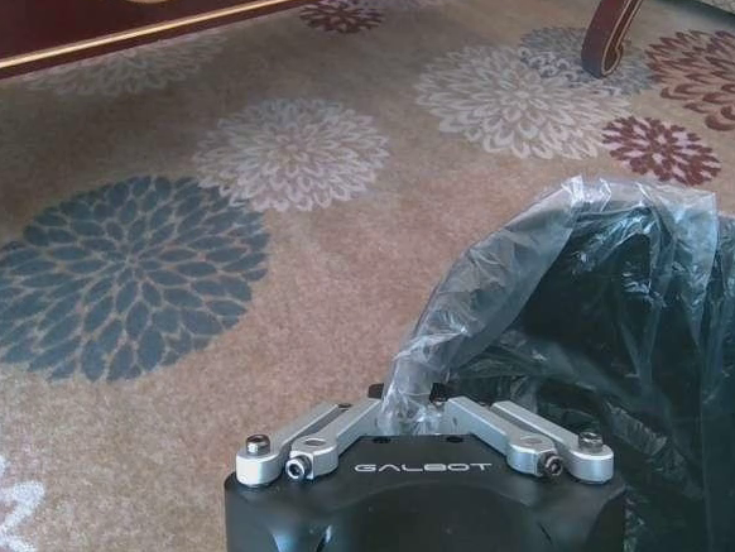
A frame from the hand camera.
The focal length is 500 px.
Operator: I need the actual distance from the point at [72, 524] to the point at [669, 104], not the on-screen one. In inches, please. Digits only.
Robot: 48.3
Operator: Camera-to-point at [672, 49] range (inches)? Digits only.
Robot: 47.0
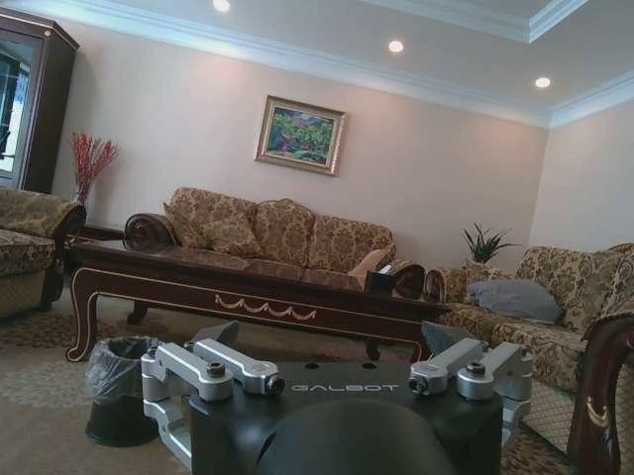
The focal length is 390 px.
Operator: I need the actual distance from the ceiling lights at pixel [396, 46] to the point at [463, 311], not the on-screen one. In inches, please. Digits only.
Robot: 94.2
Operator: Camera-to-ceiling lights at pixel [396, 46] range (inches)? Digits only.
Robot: 133.9
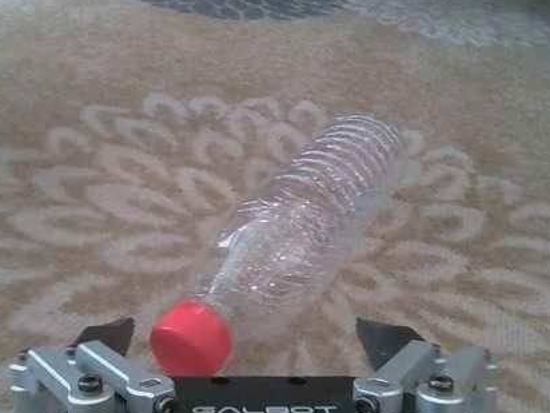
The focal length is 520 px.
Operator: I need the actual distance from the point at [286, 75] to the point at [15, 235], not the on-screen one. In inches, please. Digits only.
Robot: 13.2
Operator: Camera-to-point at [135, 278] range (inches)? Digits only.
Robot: 11.0
